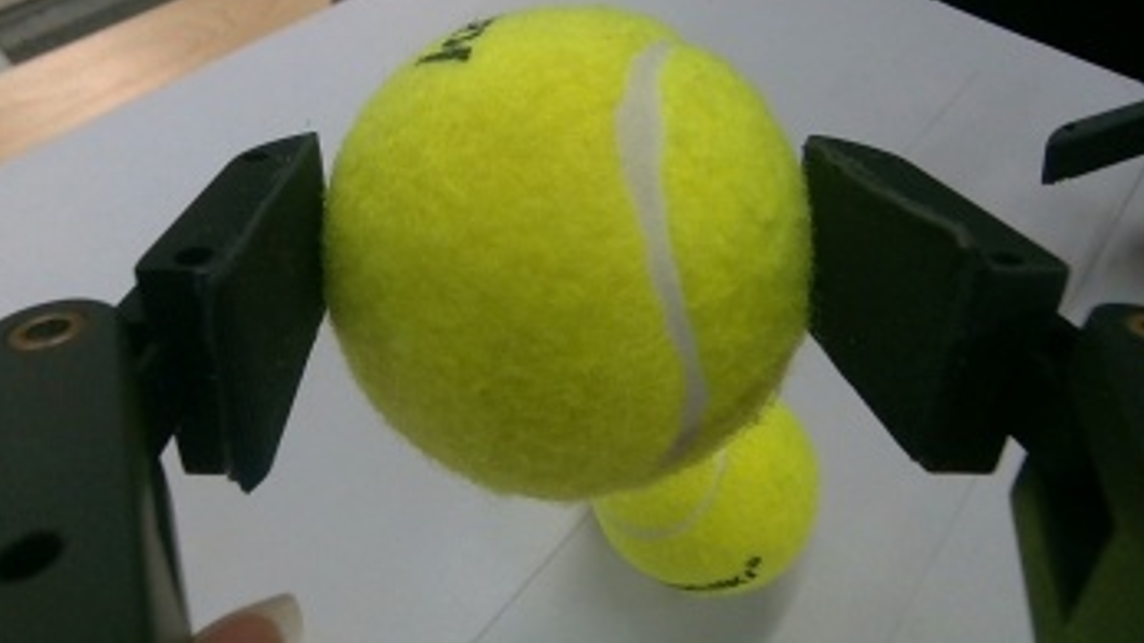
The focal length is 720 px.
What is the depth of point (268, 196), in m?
0.08
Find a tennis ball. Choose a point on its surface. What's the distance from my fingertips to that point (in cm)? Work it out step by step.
Where the fingertips would meet: pixel (545, 216), depth ≈ 10.8 cm
Tennis ball: pixel (710, 529), depth ≈ 18.8 cm
Ahead = object depth - fingertip depth = 18.8 - 10.8 = 8.0 cm
Right of the fingertips ≈ 4.7 cm
Down from the fingertips ≈ 7.9 cm
Total distance = √(ahead² + right² + down²) = √(8.0² + 4.7² + 7.9²) = 12.2 cm
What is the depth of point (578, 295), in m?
0.07
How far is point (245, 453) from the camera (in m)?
0.08
